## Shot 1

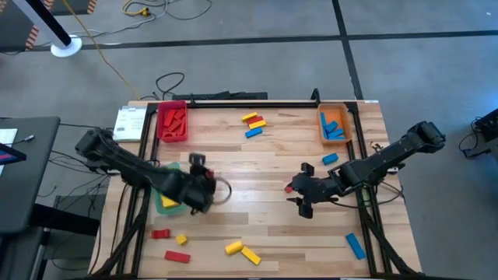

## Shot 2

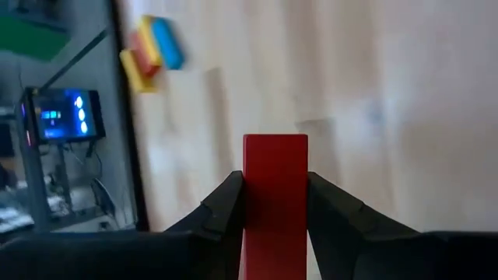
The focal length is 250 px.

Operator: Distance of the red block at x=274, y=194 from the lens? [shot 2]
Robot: 9 cm
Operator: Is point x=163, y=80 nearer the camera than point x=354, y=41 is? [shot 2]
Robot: no
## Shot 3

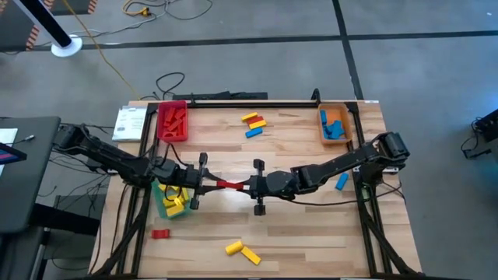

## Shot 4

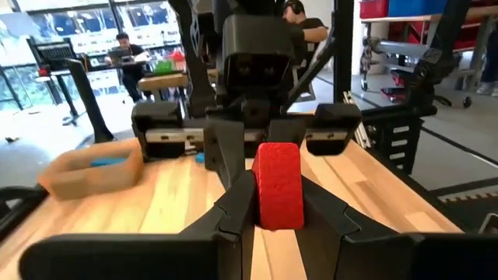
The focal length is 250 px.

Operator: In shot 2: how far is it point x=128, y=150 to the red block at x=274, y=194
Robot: 42 cm
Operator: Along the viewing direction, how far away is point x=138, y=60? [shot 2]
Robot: 40 cm
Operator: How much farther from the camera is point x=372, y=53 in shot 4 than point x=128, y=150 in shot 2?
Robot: 295 cm
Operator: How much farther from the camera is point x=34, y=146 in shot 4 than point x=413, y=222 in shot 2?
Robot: 275 cm
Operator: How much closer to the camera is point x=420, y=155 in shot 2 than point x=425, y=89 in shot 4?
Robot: 47 cm
